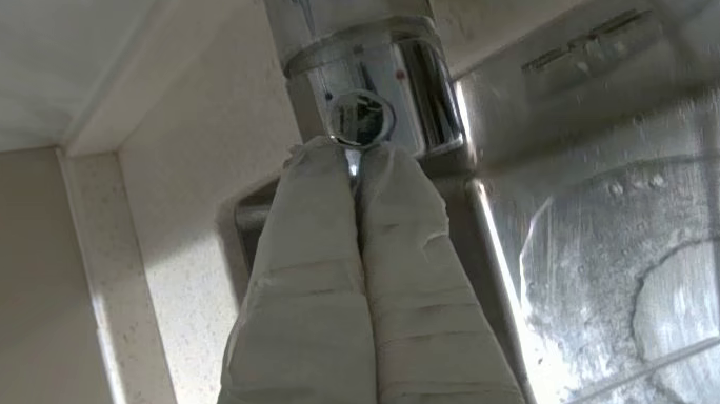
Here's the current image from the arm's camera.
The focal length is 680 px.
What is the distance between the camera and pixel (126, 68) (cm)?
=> ~39.3 centimeters
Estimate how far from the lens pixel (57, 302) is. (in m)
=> ~0.522 meters
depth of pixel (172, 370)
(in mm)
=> ~516 millimeters
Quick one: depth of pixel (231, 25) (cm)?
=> ~35.6 centimeters
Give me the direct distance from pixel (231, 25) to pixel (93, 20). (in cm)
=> ~7.4 centimeters
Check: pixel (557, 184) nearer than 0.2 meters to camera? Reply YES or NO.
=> NO
